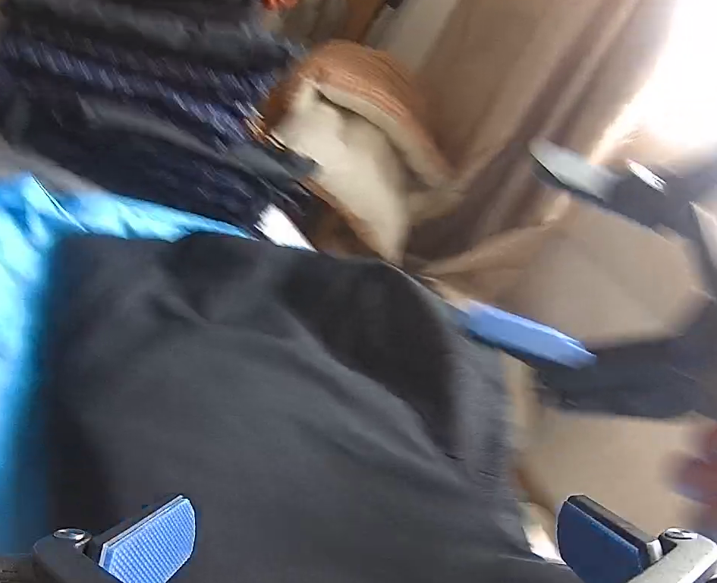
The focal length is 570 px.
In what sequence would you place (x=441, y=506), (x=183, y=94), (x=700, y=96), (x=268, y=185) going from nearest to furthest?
(x=441, y=506), (x=183, y=94), (x=268, y=185), (x=700, y=96)

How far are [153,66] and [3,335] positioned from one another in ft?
0.733

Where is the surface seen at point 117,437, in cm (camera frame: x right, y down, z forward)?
(-9.0, 5.2, 19.4)

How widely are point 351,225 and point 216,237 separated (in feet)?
2.325

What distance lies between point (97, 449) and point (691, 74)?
108.7cm

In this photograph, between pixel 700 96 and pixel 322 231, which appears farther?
pixel 322 231

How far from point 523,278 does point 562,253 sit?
0.098 metres

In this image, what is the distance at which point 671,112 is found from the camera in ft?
2.936

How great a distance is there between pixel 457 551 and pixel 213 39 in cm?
37.2

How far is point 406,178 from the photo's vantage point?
1.116 meters

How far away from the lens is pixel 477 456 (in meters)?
0.254

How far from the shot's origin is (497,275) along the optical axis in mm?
1082

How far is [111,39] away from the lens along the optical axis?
35.6 cm

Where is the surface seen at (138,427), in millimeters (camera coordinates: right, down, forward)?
(-83, 49, 199)

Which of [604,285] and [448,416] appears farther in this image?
[604,285]

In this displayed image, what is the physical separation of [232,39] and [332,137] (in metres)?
0.597

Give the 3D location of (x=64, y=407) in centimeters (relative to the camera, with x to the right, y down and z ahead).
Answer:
(-12.2, 4.4, 21.0)

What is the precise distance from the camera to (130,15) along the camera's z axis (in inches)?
14.08

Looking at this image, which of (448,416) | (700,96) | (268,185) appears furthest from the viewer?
(700,96)

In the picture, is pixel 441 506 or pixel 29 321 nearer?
pixel 441 506

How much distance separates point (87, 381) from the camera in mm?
218

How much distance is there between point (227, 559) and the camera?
0.161 m

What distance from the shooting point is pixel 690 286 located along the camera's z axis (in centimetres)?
85.8
